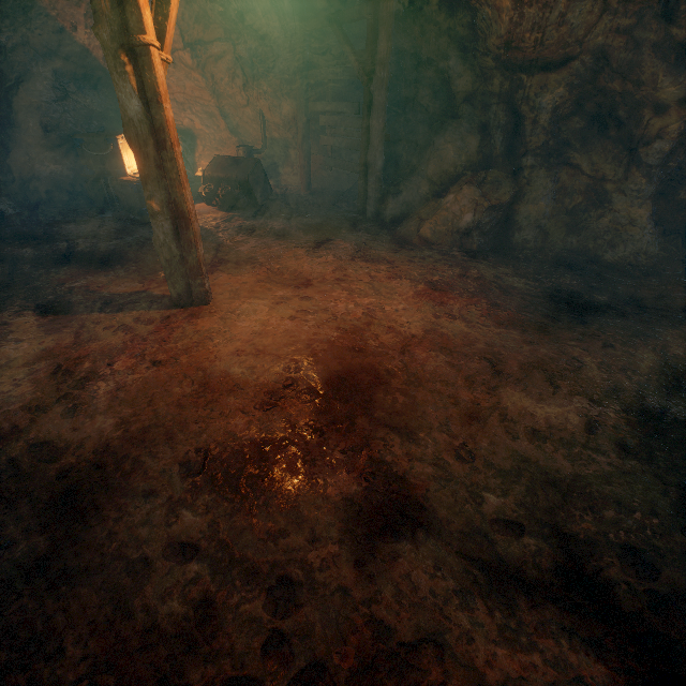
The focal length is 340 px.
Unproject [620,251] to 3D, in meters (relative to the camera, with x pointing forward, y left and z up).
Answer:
(6.80, -5.49, 1.82)

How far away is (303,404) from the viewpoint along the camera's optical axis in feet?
10.9

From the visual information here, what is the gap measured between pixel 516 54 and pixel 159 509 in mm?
8516

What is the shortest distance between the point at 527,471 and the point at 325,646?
1.94 meters

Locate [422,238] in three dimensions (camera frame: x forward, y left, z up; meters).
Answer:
(7.46, -1.74, 2.27)

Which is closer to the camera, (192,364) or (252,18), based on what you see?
(192,364)

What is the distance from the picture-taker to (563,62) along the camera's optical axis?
20.0 feet

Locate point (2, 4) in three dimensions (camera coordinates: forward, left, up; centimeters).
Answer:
(795, 789, 784)

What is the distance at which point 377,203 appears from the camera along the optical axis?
882cm

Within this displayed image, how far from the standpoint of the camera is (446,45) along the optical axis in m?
7.54

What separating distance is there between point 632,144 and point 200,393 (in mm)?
8793

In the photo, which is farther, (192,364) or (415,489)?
(192,364)

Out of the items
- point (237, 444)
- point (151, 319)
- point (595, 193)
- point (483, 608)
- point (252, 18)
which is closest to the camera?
point (483, 608)

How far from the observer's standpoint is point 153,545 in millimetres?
2225

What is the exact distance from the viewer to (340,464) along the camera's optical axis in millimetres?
2760

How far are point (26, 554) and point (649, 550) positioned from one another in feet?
13.1

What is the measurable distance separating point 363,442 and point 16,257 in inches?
289

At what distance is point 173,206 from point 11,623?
3987 mm

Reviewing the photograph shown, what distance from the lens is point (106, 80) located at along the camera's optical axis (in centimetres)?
1041

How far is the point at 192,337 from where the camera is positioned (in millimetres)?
4309

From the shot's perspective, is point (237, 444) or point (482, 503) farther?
point (237, 444)

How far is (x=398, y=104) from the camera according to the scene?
9.70 metres

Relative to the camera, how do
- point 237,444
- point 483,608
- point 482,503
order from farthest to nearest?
point 237,444 > point 482,503 > point 483,608
